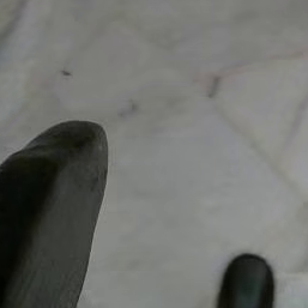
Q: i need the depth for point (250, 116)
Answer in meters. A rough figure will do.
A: Roughly 0.67 meters.
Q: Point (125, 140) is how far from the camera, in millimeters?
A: Roughly 697 millimeters.
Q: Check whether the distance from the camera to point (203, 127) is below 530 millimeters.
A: No.
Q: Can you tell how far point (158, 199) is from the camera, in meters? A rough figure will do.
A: Roughly 0.68 meters.
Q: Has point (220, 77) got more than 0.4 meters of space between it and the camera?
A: Yes.
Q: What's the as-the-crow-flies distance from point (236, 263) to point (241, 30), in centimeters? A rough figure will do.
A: Roughly 33 centimeters.
